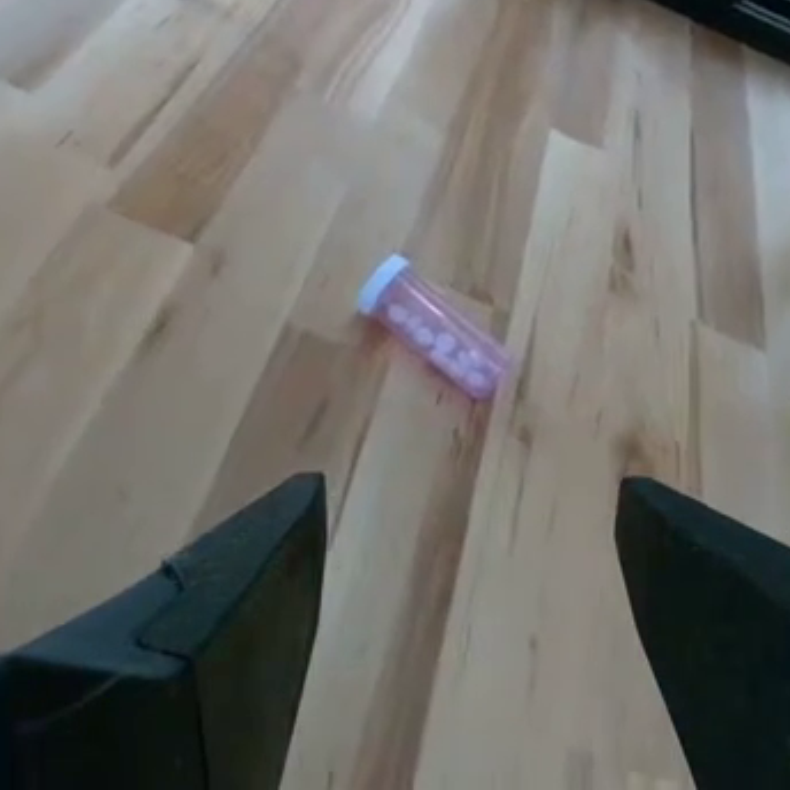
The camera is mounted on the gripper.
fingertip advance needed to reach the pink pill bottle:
188 millimeters
